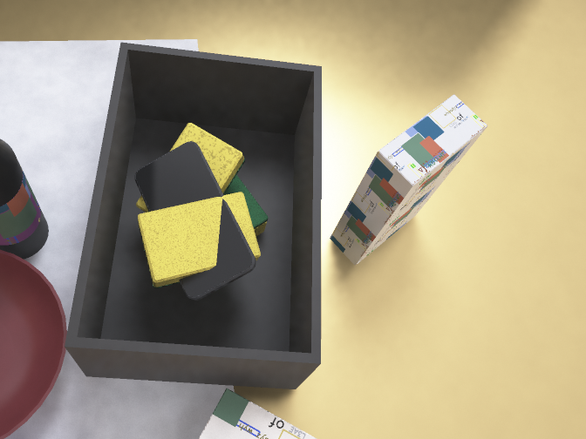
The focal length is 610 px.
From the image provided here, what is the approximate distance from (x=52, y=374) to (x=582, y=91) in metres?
0.733

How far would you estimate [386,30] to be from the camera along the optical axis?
81.8 centimetres

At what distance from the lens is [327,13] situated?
0.814 metres

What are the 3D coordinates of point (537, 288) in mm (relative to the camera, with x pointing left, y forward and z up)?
(-272, 690, -77)

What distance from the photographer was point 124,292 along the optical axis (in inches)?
23.90

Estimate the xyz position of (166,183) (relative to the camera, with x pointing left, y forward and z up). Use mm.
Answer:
(119, 576, 34)

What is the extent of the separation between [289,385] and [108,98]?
384 millimetres

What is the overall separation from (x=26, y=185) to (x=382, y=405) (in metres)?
0.394

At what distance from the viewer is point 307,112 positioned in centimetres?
63.5

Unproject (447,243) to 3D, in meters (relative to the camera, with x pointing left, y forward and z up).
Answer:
(-0.174, 0.696, -0.027)

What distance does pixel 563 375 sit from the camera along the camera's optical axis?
2.138 feet

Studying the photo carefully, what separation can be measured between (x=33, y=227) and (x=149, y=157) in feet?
0.506

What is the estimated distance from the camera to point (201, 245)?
545mm

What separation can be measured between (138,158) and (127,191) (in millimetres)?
42

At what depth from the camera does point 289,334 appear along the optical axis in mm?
617

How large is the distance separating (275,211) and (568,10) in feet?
1.811

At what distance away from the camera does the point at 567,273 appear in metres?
0.705

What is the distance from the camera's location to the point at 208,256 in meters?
0.544
